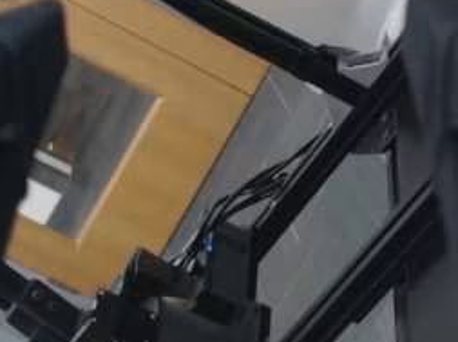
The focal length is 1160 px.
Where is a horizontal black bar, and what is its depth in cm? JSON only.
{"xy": [381, 268], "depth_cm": 69.8}
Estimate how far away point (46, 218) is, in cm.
460.0
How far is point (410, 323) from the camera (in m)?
0.648
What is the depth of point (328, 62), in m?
0.843
